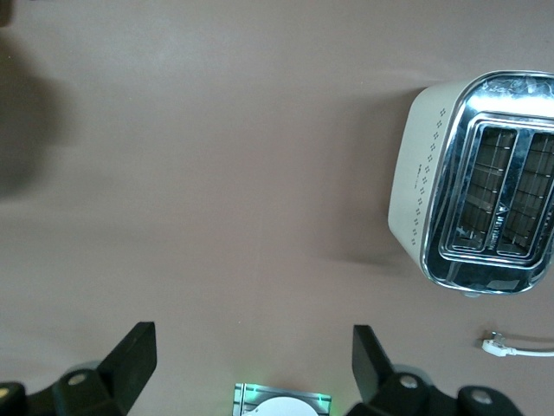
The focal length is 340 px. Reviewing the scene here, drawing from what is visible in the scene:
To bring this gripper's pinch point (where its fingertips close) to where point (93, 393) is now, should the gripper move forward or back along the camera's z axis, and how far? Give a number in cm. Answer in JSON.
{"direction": "back", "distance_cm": 6.5}

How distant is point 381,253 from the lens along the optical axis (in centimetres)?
58.3

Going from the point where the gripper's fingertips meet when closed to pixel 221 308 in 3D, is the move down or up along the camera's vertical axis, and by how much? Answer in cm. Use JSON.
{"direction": "down", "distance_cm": 12.6}

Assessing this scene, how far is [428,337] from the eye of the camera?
0.62m

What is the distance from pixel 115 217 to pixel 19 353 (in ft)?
1.27

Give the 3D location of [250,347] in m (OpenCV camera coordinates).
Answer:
(-0.056, 0.269, 0.652)

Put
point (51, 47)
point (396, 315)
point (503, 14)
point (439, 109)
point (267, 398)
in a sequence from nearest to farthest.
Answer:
1. point (439, 109)
2. point (503, 14)
3. point (51, 47)
4. point (396, 315)
5. point (267, 398)

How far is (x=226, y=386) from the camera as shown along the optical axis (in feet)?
2.24

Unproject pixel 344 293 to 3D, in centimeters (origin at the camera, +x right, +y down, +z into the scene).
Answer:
(11.9, 15.2, 60.8)

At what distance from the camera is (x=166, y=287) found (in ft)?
2.05

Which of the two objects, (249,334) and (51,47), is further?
(249,334)

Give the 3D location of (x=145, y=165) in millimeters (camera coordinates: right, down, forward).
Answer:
(-225, -73, 564)

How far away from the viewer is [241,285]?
616 millimetres

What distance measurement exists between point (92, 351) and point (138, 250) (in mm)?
257

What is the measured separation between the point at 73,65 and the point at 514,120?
24.15 inches

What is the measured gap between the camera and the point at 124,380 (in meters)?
0.12

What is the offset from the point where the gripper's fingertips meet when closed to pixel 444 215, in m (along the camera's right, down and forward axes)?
(0.198, -0.053, 0.213)

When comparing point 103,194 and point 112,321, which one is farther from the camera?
point 112,321

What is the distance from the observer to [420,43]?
490 millimetres

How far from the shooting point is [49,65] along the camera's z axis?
0.53 m

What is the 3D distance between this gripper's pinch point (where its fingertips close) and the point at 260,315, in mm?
489

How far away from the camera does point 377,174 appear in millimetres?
546

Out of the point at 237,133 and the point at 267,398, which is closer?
the point at 237,133

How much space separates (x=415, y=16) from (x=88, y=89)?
51.4 centimetres

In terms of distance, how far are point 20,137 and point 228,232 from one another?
1.271ft

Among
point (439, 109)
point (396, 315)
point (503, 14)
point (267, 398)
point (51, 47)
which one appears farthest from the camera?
point (267, 398)

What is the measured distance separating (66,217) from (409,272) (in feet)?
2.04
